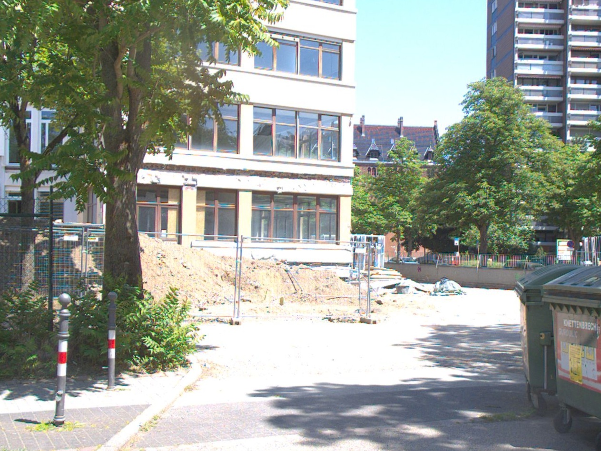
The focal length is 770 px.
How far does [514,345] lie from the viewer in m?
14.0

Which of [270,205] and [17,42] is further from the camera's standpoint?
[270,205]

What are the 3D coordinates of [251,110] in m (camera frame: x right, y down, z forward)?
(-2.46, -5.57, 39.26)

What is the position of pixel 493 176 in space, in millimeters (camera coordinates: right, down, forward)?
(12578, -3044, 49669)

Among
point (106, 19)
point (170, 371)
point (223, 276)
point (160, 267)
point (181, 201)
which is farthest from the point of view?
point (181, 201)

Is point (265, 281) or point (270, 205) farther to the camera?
point (270, 205)

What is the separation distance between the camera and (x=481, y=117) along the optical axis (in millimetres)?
48422

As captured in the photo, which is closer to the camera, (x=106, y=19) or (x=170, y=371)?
(x=106, y=19)

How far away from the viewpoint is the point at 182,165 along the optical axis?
37.6m

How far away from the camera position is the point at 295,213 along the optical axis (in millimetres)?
40516

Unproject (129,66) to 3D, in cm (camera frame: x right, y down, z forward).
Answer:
(-231, -204, 1057)

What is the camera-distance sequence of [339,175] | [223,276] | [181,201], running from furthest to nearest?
[339,175]
[181,201]
[223,276]

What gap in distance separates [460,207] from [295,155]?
15965mm

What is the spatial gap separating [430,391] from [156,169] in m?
30.1

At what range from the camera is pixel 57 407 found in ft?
21.9

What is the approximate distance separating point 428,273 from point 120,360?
138 feet

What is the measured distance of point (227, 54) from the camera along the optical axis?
9.04 m

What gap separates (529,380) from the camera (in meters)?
8.63

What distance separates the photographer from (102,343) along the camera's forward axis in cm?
931

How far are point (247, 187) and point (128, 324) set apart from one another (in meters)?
29.2

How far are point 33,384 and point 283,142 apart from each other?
138 feet

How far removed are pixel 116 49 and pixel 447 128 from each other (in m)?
45.2

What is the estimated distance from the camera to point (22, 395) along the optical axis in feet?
24.9
